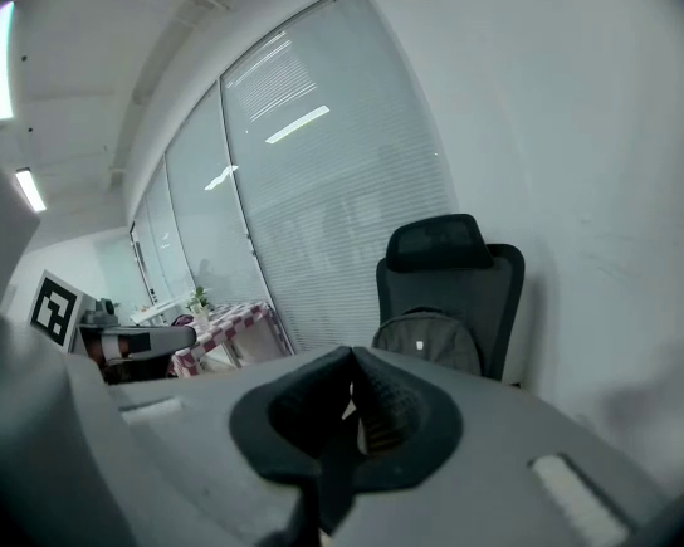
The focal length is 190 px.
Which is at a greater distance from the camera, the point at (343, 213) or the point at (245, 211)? point at (245, 211)
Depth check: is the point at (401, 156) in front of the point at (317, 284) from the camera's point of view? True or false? True.
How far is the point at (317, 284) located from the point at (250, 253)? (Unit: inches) 19.9
